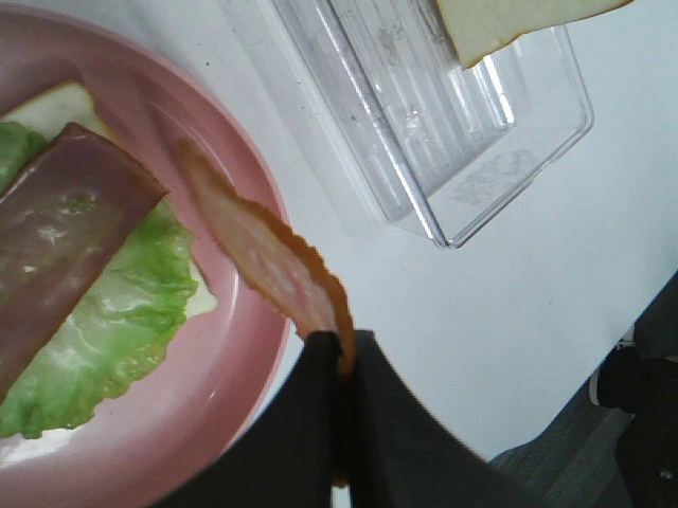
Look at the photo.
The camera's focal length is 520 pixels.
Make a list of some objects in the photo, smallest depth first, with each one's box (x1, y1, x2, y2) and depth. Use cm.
white bread slice: [0, 81, 217, 318]; 19.2 cm
green lettuce leaf: [0, 200, 198, 438]; 20.7 cm
pink plate: [0, 4, 287, 508]; 23.5 cm
clear plastic container: [274, 0, 592, 247]; 31.5 cm

